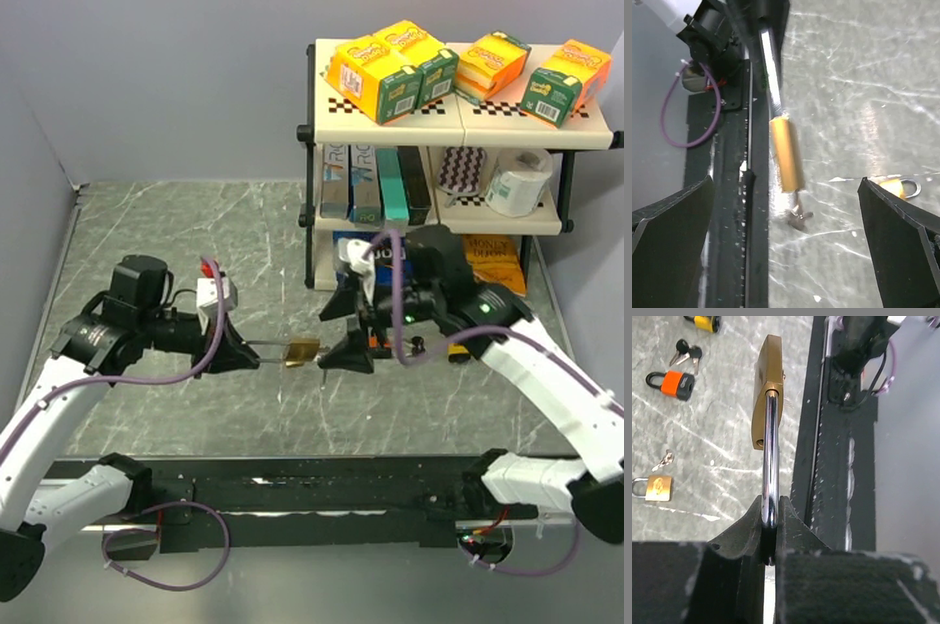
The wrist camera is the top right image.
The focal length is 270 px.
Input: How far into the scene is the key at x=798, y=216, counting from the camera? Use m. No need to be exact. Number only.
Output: 0.42
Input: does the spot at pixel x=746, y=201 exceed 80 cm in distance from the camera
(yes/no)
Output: No.
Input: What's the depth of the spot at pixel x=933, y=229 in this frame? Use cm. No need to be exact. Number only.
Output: 8
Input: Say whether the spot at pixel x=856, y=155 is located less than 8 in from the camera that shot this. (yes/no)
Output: No.
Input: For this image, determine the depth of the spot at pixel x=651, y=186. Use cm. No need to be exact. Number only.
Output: 49
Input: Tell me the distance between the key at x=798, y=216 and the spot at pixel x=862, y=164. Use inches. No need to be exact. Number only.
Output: 5
